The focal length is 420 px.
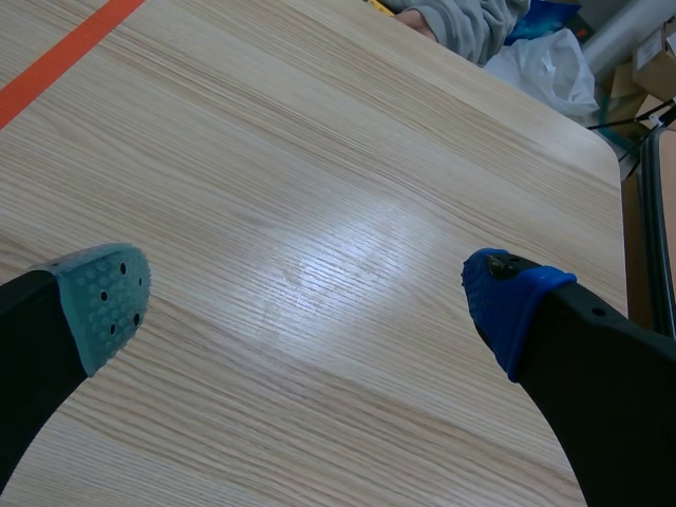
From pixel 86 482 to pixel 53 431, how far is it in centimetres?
3.2

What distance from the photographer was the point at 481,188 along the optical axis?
40.6 centimetres

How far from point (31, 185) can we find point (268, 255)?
0.159m

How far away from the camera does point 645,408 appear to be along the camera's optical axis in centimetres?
6.3

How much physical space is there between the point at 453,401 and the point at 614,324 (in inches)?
10.05

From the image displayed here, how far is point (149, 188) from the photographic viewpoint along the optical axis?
0.290 meters

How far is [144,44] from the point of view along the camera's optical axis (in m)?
0.339

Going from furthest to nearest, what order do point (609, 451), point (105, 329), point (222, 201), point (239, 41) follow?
point (239, 41)
point (222, 201)
point (105, 329)
point (609, 451)

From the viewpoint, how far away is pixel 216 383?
254 mm

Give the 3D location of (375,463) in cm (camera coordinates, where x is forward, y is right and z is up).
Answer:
(26.7, 2.1, -13.8)

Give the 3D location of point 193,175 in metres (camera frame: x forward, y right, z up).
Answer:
(0.306, -0.111, 0.056)

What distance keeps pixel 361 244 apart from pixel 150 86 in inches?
8.28

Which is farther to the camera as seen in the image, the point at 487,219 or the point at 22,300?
the point at 487,219

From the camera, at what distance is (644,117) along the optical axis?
1631 millimetres

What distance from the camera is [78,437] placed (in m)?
0.219

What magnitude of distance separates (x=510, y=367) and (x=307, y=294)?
0.695 feet

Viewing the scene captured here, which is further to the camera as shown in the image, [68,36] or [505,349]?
[68,36]

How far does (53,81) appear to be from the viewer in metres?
0.298

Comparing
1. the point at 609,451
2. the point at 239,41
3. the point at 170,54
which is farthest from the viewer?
the point at 239,41

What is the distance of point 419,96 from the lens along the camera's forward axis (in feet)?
1.416

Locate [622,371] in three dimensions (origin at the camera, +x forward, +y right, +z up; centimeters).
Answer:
(6.7, 4.6, -2.0)

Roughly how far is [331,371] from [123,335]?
7.72 inches

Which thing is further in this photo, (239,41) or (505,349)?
(239,41)
